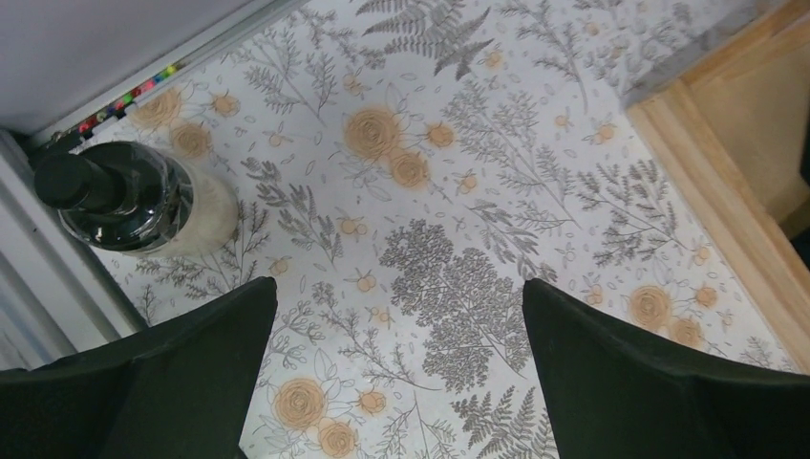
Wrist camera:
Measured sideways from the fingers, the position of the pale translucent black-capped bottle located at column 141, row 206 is thirteen centimetres to the left.
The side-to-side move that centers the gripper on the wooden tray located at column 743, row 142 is thirty centimetres to the right.
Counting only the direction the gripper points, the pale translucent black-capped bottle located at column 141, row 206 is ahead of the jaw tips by six centimetres.
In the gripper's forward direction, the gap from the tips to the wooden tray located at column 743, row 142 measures twenty-two centimetres.
